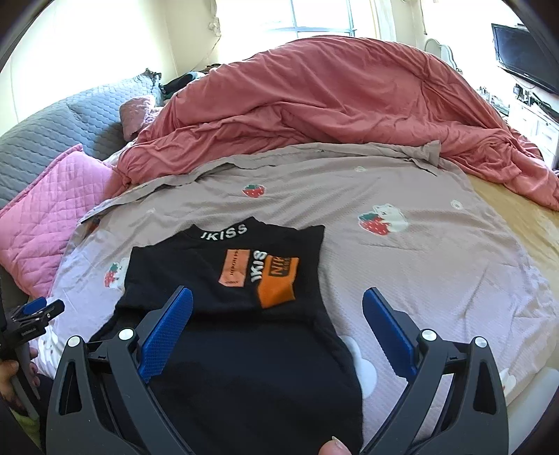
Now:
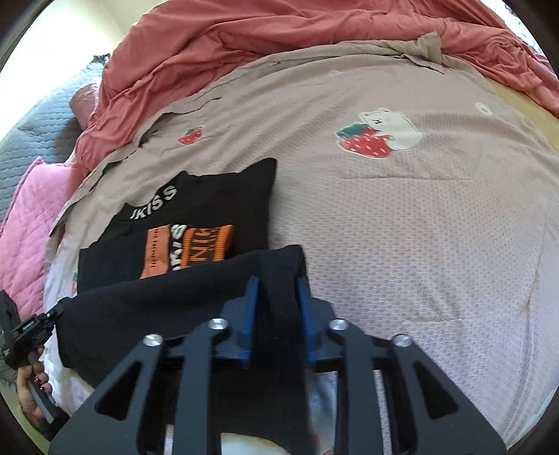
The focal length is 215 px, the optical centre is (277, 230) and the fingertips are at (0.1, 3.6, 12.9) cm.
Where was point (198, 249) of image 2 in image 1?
[276, 267]
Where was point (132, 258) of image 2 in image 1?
[207, 266]
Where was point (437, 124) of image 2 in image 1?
[419, 217]
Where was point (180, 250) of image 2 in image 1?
[261, 266]
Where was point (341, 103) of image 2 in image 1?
[363, 196]
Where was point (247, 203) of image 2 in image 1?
[307, 248]
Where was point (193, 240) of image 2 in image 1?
[272, 262]
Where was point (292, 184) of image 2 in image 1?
[331, 243]
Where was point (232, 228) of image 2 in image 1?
[298, 260]
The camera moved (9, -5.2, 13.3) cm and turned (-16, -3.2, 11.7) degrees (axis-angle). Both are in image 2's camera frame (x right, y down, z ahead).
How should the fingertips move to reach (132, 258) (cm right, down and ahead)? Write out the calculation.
In image 1: (207, 266)
Lens distortion: too large to triangulate
Depth by eye ~ 22.1 cm
Right of the camera ~ -17.9 cm
Down from the camera ~ 3.5 cm
From the fingertips = (right, down, depth) - fingertips = (-17.9, 3.5, 22.1) - (0.1, 3.6, 12.9) = (-18.0, -0.1, 9.2) cm
Would closing now pinch that exact spot? no
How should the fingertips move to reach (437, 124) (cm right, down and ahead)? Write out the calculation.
In image 1: (419, 217)
Lens distortion: too large to triangulate
Depth by eye ~ 17.3 cm
Right of the camera ~ 18.4 cm
Down from the camera ~ -12.2 cm
From the fingertips = (right, down, depth) - fingertips = (18.4, -12.2, 17.3) - (0.1, 3.6, 12.9) = (18.3, -15.8, 4.4) cm
Would closing now pinch that exact spot? no
